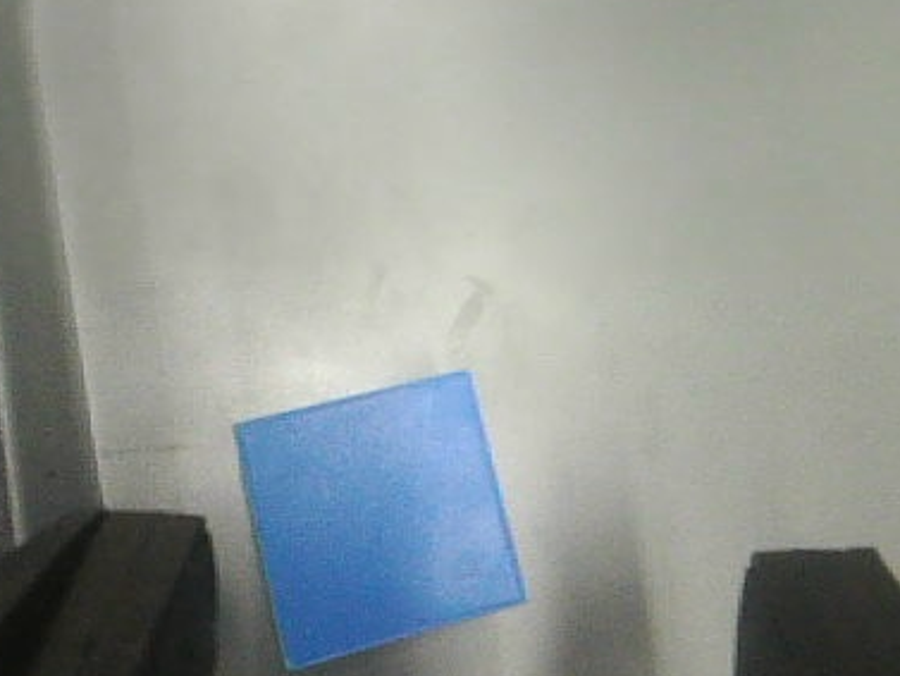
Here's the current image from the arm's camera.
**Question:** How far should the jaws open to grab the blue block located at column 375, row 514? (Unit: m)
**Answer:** Looks like 0.035m.

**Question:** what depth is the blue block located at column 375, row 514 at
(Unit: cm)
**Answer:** That's 16.6cm.

